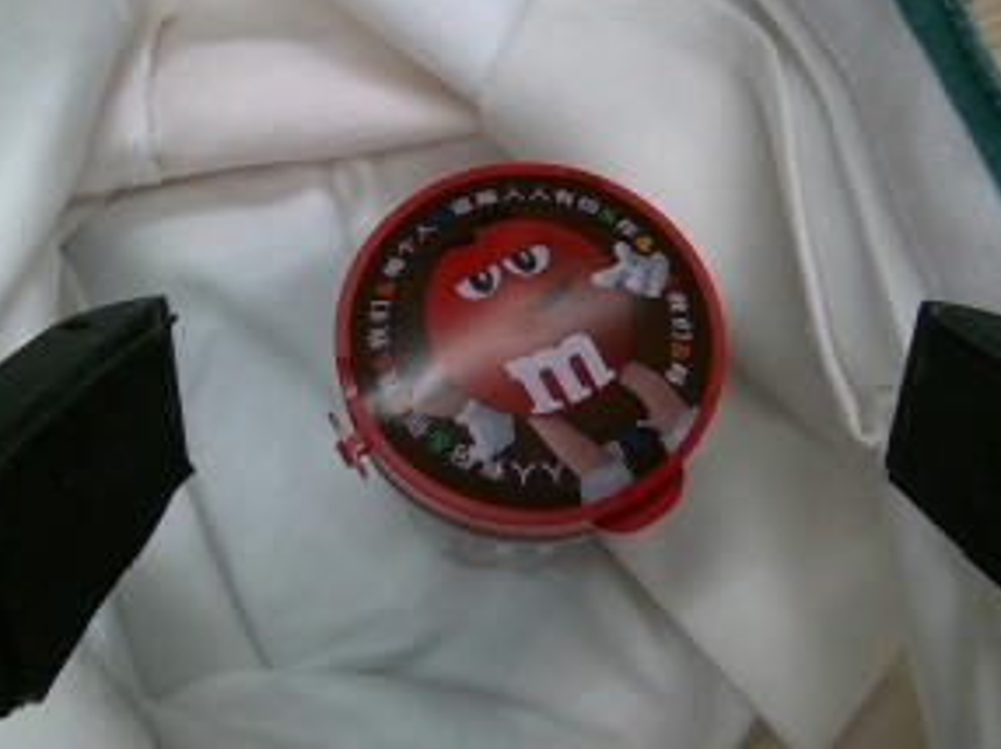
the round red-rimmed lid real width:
6.3 centimeters
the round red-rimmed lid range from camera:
12.2 centimeters
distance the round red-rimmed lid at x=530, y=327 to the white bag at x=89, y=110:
12.7 centimeters
